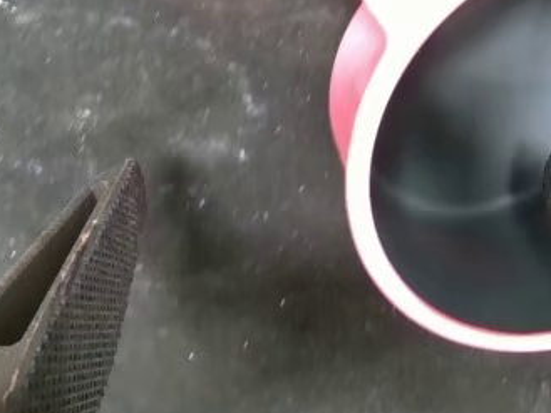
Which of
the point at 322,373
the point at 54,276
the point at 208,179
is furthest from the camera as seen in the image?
the point at 322,373

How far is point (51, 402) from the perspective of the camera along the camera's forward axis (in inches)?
3.08

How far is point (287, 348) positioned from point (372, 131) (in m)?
0.10

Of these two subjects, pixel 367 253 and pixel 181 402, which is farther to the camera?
pixel 181 402

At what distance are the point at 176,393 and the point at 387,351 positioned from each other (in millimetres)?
71

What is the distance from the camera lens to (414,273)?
11.9 centimetres

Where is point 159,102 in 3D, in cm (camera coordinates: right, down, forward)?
(-3.0, -2.7, 14.0)

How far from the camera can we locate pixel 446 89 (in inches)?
5.58

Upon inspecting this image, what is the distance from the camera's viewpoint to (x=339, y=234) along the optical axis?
15.9 centimetres

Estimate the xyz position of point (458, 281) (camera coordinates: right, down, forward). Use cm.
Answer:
(4.4, 1.8, 12.9)

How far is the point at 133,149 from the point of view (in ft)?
0.47

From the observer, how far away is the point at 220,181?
0.15m

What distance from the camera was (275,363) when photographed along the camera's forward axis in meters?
0.18

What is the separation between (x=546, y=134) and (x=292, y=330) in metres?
0.10

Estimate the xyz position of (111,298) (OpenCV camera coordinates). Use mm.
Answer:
(-31, 17, 103)

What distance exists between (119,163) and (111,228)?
0.05 meters

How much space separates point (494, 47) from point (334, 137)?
48 mm

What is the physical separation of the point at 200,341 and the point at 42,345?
9.9 cm

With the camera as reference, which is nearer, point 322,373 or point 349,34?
point 349,34

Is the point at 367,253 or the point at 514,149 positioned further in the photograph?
the point at 514,149

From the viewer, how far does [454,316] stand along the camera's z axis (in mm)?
114

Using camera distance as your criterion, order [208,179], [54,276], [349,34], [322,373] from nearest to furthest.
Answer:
[54,276], [349,34], [208,179], [322,373]

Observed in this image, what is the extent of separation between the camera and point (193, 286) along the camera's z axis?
6.41 inches
